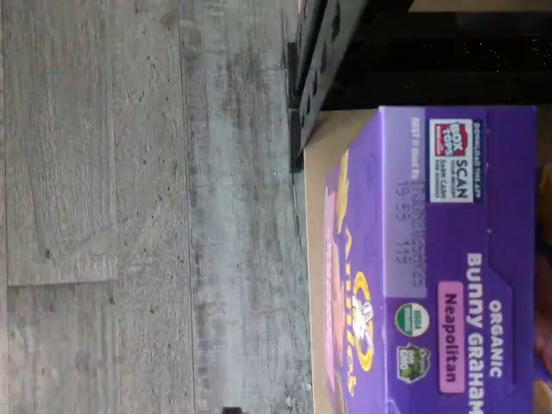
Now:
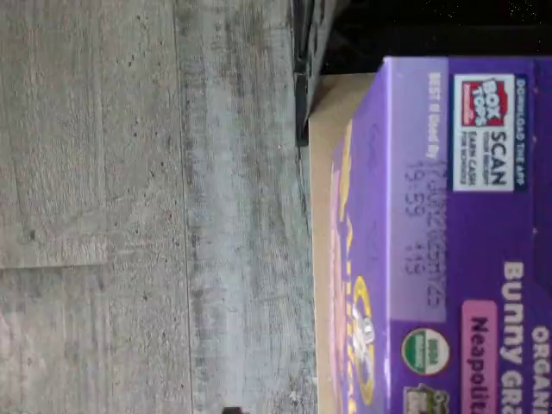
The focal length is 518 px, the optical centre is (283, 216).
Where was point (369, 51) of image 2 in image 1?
[355, 92]
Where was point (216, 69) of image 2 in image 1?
[218, 104]
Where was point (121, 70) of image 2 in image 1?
[132, 104]
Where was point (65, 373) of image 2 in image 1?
[76, 383]
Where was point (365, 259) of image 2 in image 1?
[364, 257]
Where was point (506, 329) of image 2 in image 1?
[470, 302]
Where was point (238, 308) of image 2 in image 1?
[238, 320]
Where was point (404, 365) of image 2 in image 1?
[397, 330]
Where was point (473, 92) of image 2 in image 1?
[443, 132]
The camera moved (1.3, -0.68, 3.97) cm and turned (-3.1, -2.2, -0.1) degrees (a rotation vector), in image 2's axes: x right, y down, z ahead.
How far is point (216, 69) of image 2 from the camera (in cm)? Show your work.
Match in image 1: (218, 104)
Lens distortion: small
Corrected for the turn = (218, 104) rotated by (3.1, 2.2, 0.1) degrees = (238, 75)
Disparity in x = 238 - 216 = 22 px
Pixels from centre = 238 - 283 = -45 px
Depth = (focal length * move right - pixels from centre * move ahead) / disparity = (518 * 1.3 - (-45) * 3.97) / 22 = (673.4 - (-178.65)) / 22 = 852.05 / 22 = 38.7 cm
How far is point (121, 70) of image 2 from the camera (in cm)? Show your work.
Match in image 1: (132, 104)
Lens distortion: small
Corrected for the turn = (132, 104) rotated by (3.1, 2.2, 0.1) degrees = (152, 75)
Disparity in x = 152 - 121 = 31 px
Pixels from centre = 152 - 283 = -131 px
Depth = (focal length * move right - pixels from centre * move ahead) / disparity = (518 * 1.3 - (-131) * 3.97) / 31 = (673.4 - (-520.07)) / 31 = 1193.47 / 31 = 38.5 cm
